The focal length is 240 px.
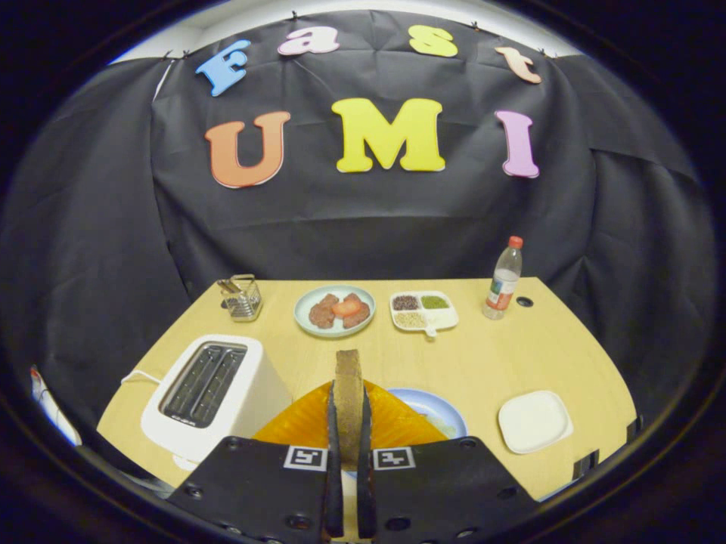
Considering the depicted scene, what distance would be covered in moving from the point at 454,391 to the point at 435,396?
0.225 feet

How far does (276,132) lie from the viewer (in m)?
0.66

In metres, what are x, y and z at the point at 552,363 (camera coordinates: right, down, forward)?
(0.411, 0.221, 0.365)

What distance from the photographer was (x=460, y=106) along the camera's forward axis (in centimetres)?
59.8

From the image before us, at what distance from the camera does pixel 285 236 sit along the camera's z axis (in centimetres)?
81.1

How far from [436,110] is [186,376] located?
98.4cm

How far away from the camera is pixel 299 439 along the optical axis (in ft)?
0.23

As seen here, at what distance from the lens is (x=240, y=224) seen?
2.561 feet

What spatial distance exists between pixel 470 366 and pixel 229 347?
0.42 metres

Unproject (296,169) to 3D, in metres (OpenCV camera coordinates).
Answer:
(-0.217, -0.391, 0.720)

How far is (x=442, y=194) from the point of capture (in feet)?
2.49

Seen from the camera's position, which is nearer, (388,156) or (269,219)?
(388,156)

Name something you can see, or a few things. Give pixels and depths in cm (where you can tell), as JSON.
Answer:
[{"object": "blue plate", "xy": [446, 408], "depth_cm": 29.4}, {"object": "small white square tray", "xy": [535, 421]}, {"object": "wire holder", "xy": [240, 296]}, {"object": "wooden table", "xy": [473, 355], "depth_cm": 43.6}, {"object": "plastic bottle", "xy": [503, 279], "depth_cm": 49.8}, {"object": "white toaster", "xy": [212, 389], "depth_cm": 18.7}]

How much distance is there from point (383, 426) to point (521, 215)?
96.8 cm

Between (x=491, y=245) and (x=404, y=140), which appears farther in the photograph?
(x=491, y=245)

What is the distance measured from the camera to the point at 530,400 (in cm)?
29.1

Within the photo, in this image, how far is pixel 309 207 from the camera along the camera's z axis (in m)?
0.78
